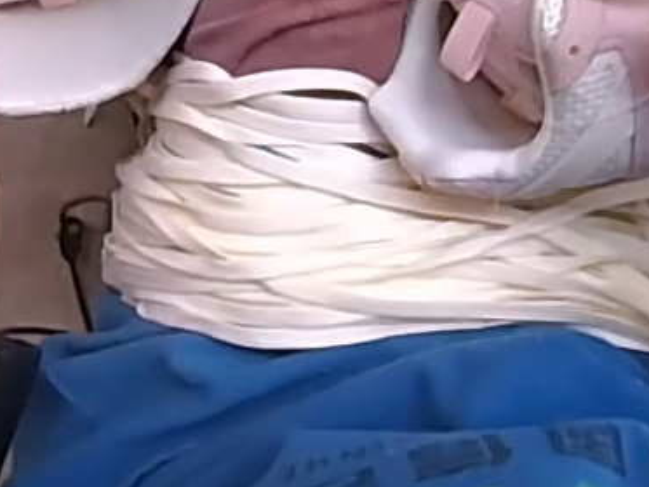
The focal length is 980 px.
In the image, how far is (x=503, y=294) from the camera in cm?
40.4

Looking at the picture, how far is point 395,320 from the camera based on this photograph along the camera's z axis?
401 millimetres

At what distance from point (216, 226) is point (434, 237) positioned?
9.0 cm

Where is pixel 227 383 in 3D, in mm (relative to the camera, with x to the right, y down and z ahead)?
(-40, 57, 402)

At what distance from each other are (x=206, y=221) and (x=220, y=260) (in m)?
0.018

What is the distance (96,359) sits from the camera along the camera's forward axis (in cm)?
43.1

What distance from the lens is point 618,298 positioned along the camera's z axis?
404 millimetres

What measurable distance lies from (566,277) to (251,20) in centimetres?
16.3

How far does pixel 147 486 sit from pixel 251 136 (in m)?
0.147

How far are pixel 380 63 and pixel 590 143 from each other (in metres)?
0.093

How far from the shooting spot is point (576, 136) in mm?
347

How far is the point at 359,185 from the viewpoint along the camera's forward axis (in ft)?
1.306

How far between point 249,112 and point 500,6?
107 millimetres

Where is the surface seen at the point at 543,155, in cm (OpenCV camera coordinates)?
(7.9, -3.2, 35.6)

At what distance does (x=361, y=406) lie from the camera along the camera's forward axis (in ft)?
1.219

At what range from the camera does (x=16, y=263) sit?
32.34 inches

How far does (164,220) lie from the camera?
411 millimetres

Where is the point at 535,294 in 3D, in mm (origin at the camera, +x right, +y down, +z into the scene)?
(86, 21, 403)
